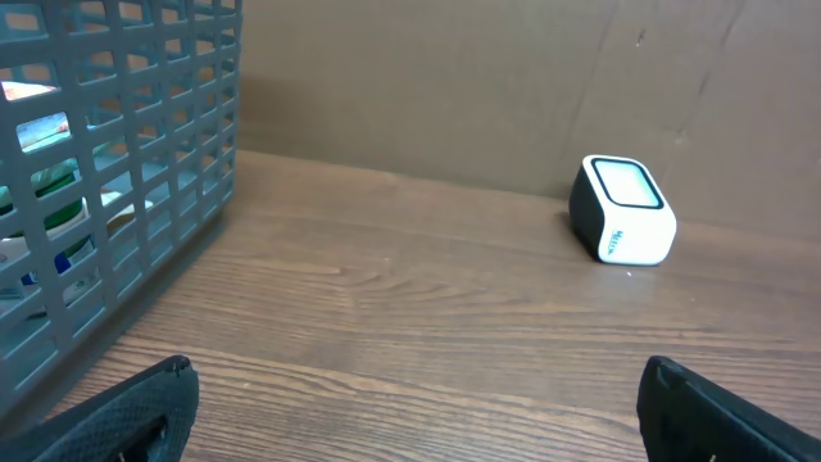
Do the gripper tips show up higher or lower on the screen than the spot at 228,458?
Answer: higher
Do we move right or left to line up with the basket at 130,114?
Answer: left
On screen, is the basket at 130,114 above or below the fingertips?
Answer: above
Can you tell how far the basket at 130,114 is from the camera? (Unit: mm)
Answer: ~238 millimetres
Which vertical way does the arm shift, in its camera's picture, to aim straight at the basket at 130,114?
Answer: up
